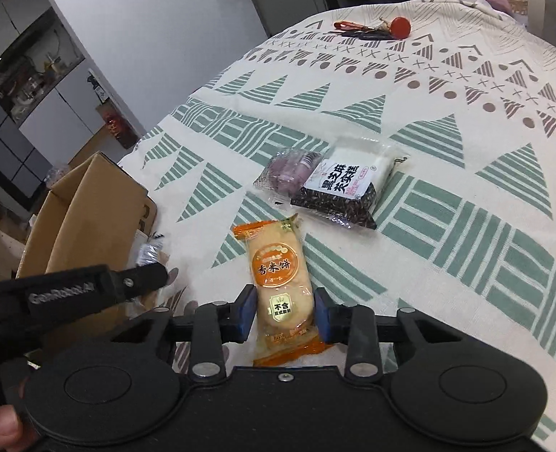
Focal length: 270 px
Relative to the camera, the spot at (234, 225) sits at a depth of 0.225 metres.
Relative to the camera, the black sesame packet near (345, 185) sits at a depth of 0.166 metres.
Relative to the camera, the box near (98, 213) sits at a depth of 0.198 metres.
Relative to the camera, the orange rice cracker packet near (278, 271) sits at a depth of 0.139 metres.
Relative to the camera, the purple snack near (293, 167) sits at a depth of 0.210 metres.
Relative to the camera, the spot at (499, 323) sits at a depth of 0.103 metres.
